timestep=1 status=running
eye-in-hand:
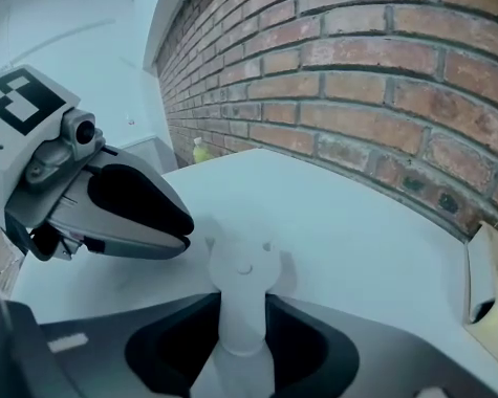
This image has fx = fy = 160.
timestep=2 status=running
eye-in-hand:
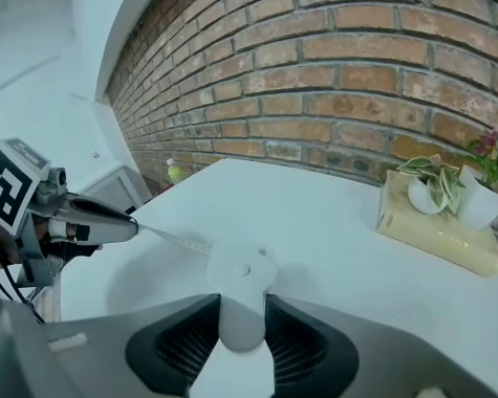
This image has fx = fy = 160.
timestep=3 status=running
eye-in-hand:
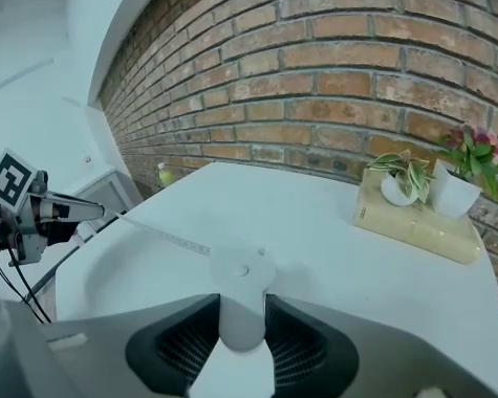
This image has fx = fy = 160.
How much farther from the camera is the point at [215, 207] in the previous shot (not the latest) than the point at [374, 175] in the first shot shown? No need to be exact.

92 mm

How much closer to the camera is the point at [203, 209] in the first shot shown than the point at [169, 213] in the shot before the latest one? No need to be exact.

125 mm

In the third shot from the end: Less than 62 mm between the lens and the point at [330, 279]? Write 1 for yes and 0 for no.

0

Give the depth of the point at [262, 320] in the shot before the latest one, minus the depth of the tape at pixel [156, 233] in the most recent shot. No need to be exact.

-194 mm

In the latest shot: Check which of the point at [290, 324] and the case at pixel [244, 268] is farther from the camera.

The case at pixel [244, 268]

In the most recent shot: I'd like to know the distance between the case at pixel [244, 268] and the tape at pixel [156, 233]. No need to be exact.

250 mm

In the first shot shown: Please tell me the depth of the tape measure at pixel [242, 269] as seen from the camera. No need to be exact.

109 mm

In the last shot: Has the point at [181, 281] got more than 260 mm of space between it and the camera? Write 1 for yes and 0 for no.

0

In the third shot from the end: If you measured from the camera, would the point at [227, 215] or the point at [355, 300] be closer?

The point at [355, 300]

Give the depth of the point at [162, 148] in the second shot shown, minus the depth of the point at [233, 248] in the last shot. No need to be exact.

770 mm

